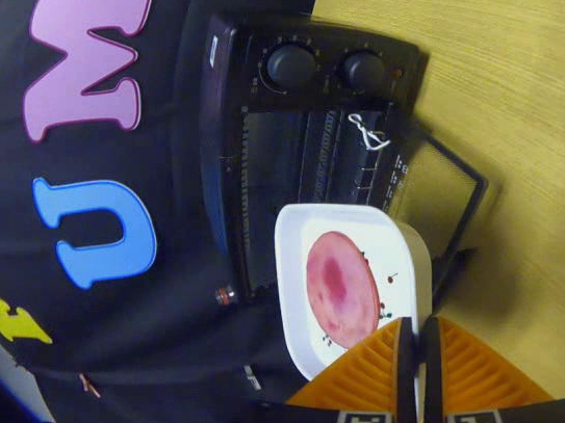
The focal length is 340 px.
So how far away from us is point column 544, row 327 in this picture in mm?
about 224mm

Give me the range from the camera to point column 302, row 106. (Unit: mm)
about 260mm

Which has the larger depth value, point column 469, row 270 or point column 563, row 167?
point column 469, row 270

